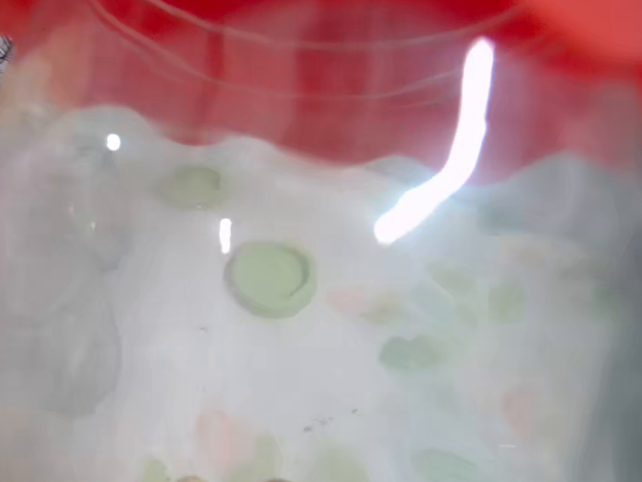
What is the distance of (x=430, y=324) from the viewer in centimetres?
41.2

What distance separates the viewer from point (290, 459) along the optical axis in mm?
340

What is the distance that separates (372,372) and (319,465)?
8.0 centimetres

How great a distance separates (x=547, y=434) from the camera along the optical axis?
0.382m

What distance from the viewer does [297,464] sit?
1.112 ft

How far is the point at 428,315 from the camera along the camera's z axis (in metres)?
0.415

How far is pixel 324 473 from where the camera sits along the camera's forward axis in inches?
13.37

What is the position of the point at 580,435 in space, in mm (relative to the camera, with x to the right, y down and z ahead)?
(166, 125, 387)

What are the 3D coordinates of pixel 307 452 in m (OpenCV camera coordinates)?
(-0.012, 0.142, 0.346)

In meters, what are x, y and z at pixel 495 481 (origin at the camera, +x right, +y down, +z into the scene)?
(0.108, 0.150, 0.358)

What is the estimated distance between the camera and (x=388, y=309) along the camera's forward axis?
413mm

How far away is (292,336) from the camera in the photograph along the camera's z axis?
0.390 m

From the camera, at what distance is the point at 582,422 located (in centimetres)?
39.2
